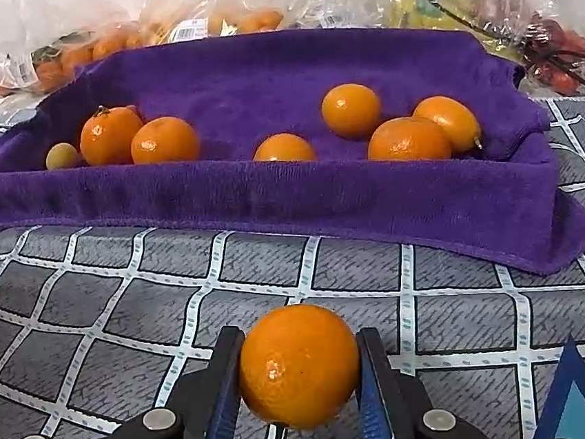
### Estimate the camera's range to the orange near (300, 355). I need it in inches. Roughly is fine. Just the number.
4

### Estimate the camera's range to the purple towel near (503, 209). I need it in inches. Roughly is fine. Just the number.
7

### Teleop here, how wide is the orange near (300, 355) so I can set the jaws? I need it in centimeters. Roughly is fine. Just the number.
3

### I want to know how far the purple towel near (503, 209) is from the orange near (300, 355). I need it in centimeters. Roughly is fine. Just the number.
12

